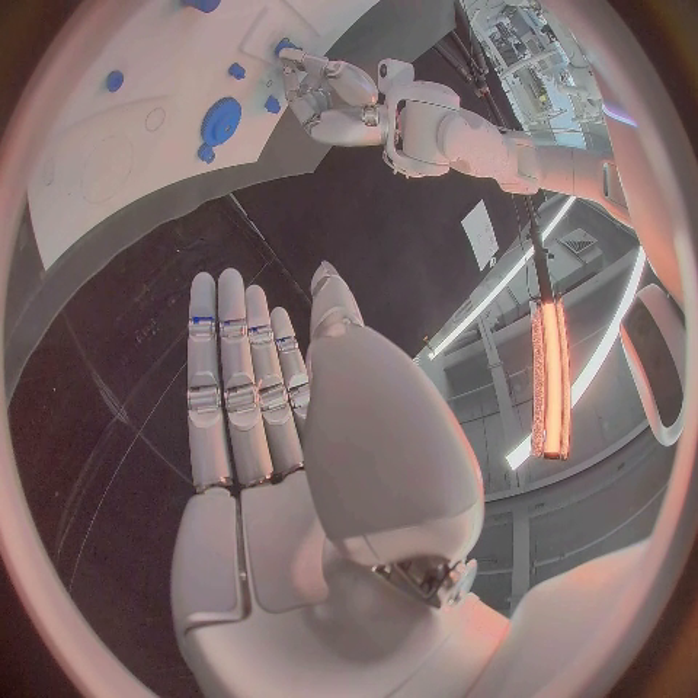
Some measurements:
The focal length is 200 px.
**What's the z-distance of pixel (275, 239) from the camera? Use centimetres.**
93 cm

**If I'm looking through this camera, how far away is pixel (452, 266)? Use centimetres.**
105 cm

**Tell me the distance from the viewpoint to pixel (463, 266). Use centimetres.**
105 cm

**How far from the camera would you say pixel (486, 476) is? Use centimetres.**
204 cm

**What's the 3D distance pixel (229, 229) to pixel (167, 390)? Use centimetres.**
63 cm

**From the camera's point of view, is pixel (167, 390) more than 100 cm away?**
no

